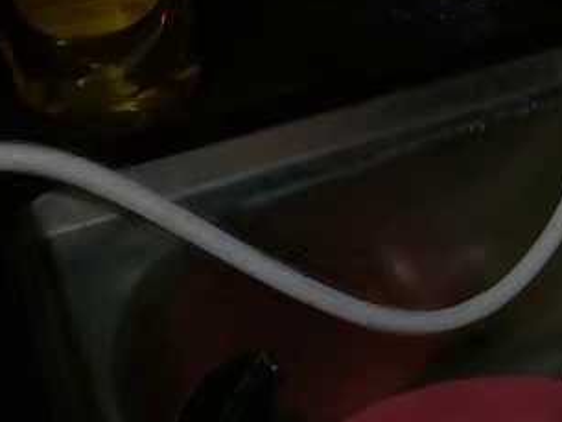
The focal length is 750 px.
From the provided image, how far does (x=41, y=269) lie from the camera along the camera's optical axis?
293mm

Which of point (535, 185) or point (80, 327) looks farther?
point (535, 185)

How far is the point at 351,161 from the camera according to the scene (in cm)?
35.3

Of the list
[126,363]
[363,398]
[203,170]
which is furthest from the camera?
[363,398]

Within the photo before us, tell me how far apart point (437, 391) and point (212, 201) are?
0.165 m

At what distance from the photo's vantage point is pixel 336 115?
35.8 cm

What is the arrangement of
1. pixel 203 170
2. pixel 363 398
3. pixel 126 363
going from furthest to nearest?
pixel 363 398 → pixel 203 170 → pixel 126 363

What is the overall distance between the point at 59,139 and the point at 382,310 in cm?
16.2

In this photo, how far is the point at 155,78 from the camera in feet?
1.158

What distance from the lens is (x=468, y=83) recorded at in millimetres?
375

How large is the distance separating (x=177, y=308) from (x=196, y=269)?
0.018 m

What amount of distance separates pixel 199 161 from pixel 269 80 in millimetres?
56

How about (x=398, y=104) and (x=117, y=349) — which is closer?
(x=117, y=349)

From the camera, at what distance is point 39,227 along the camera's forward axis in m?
0.316

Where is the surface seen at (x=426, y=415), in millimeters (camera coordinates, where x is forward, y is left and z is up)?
(388, -77, -109)

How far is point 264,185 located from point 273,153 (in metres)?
0.015

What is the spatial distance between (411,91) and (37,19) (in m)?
0.169

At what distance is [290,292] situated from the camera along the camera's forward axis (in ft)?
1.096

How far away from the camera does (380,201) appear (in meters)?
0.364

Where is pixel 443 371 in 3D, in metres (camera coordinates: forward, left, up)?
(0.431, -0.095, -0.094)

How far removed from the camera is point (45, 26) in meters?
0.339

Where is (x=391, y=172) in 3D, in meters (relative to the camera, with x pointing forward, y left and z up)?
(0.360, -0.053, 0.018)
